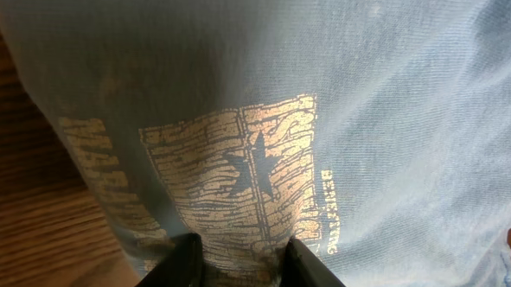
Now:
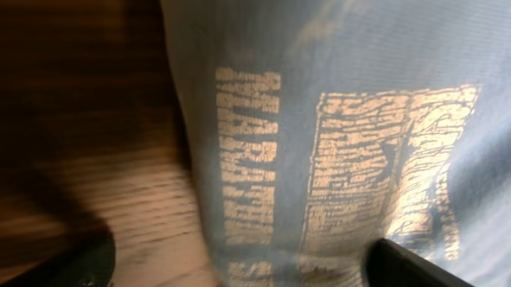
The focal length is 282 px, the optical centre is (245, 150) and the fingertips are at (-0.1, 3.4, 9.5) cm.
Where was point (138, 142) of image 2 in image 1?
[67, 171]
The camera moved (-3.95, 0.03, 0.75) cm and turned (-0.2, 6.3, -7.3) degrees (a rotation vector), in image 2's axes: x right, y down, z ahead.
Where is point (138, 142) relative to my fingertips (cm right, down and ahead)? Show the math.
Match in image 1: (67, 171)
Lens distortion: small
Corrected for the turn = (67, 171) rotated by (0.2, -6.3, 7.3) degrees = (19, 145)
Disparity in x = 19 - 138 = -119 px
Pixels from centre = 19 - 245 = -226 px
Depth = (focal length * move right - pixels from centre * move ahead) / disparity = (282 * (-3.95) - (-226) * 0.75) / (-119) = (-1113.9 - (-169.5)) / (-119) = -944.4 / (-119) = 7.9 cm
Right of the camera = (x - centre x) * depth / focal length = (138 - 245) * 7.9 / 282 = -3.0 cm
Down from the camera = (y - centre y) * depth / focal length = (142 - 150) * 7.9 / 282 = -0.2 cm
From the fingertips = (right, down, depth) - fingertips = (-3.0, -0.2, 7.9) - (-0.1, 3.4, 9.5) = (-2.9, -3.6, -1.6) cm
If I closed now, would that point be between the fingertips? no
